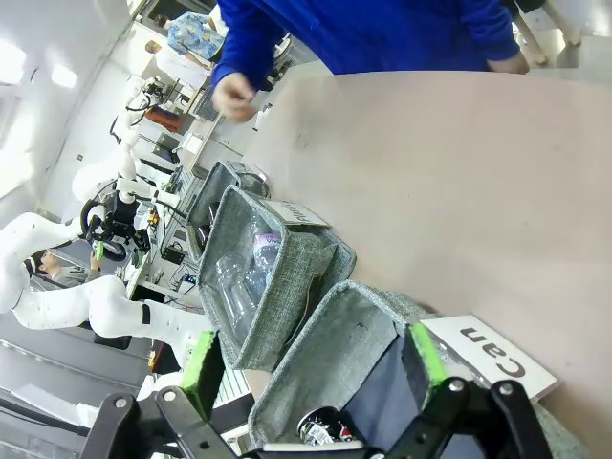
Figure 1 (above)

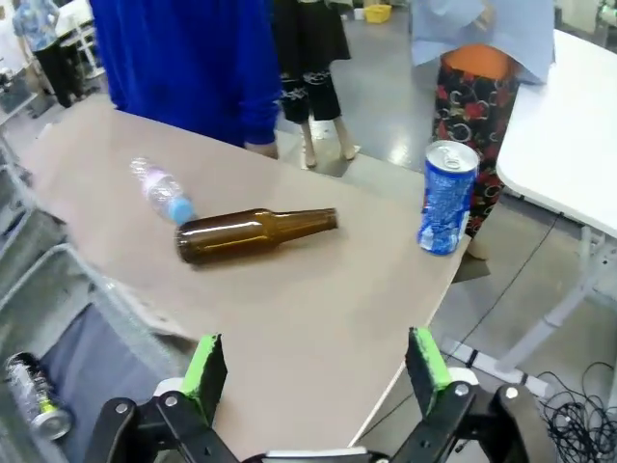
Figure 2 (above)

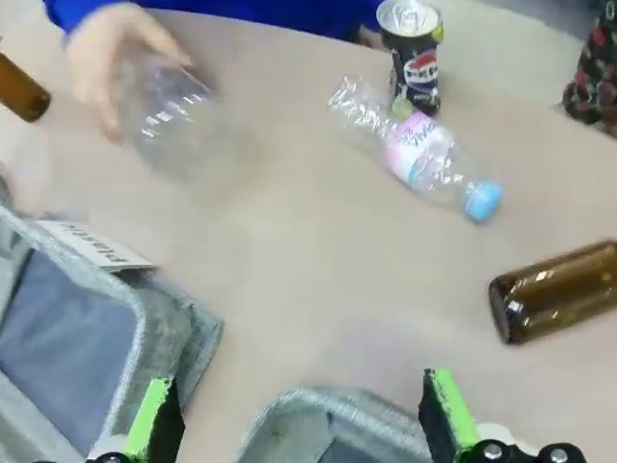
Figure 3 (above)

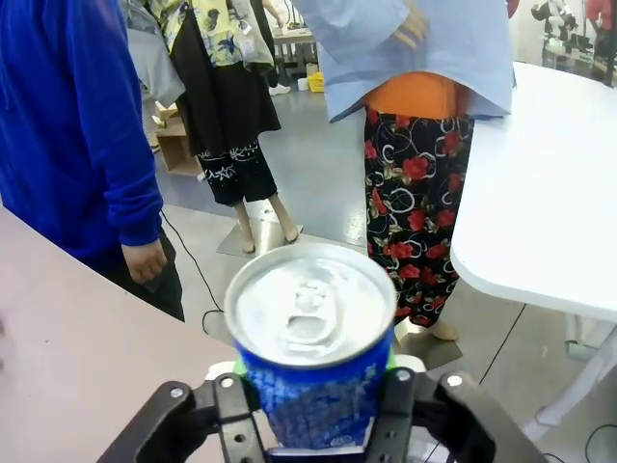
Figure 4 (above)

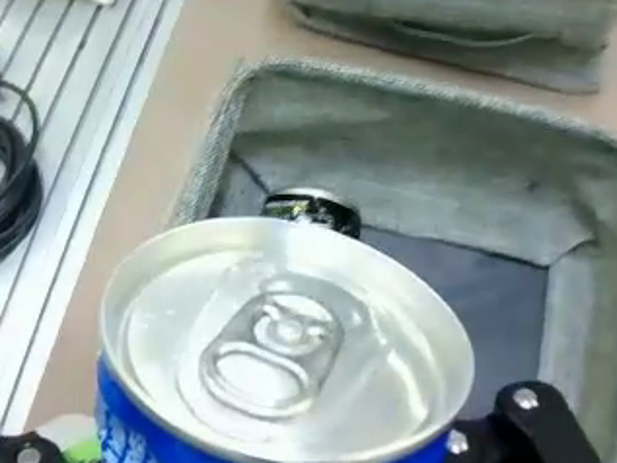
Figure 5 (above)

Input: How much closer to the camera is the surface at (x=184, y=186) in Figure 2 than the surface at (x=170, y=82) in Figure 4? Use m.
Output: 0.60 meters.
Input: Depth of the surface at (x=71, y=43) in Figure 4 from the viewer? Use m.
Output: 0.39 meters.
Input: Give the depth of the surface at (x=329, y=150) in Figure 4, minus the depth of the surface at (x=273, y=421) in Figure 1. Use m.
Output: 2.26 meters.
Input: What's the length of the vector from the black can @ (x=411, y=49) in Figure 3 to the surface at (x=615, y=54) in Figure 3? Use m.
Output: 0.74 meters.
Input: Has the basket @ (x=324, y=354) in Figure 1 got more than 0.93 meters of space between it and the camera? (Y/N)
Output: N.
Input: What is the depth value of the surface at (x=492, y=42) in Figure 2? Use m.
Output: 0.58 meters.
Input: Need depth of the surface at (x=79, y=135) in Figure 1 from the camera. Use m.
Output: 4.30 meters.
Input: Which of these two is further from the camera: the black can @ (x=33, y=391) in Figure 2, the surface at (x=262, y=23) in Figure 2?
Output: The surface at (x=262, y=23) in Figure 2.
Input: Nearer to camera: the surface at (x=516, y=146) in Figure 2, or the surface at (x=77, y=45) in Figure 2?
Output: The surface at (x=516, y=146) in Figure 2.
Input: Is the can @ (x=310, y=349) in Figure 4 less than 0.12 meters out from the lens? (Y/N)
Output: Y.
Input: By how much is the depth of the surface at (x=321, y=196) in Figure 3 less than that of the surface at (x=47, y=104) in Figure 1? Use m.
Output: 2.59 meters.
